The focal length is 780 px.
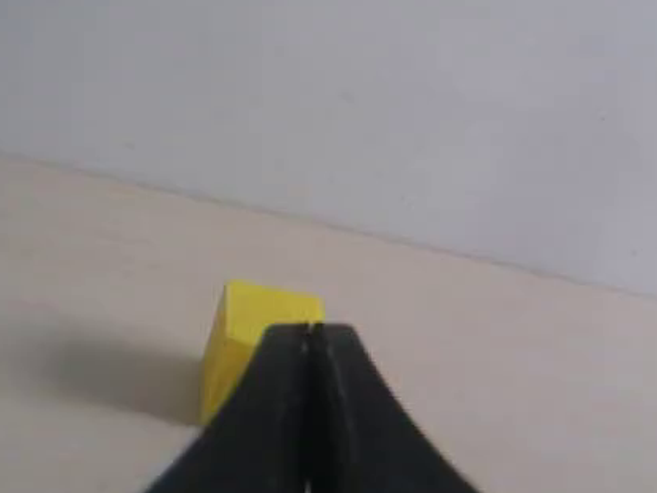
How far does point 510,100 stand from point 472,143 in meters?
0.051

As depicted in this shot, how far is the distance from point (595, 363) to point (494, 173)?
0.192 meters

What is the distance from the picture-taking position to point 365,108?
0.684 metres

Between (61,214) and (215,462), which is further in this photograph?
(61,214)

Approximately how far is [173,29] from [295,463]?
598mm

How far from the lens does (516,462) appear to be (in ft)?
1.622

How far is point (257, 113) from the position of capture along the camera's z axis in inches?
26.70

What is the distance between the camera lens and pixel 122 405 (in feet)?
1.455

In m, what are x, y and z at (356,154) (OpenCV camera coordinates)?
(0.025, -0.084, 0.706)

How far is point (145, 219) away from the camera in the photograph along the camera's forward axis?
64.3cm

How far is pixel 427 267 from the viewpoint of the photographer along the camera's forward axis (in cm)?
70.6

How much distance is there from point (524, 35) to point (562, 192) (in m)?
0.161

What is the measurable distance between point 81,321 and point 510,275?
1.330 feet

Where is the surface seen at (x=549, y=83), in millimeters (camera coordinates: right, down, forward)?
(195, -144, 684)

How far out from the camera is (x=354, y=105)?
68.2 cm

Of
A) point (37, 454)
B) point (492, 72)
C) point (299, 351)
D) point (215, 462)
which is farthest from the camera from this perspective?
point (492, 72)

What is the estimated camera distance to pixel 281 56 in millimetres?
654

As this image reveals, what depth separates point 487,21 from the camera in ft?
2.137

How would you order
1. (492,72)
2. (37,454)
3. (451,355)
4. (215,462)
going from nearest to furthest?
(215,462) < (37,454) < (451,355) < (492,72)

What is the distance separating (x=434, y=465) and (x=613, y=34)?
659mm

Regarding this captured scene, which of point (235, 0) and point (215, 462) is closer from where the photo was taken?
point (215, 462)

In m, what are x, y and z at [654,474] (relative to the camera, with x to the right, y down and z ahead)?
(0.206, 0.143, 0.521)
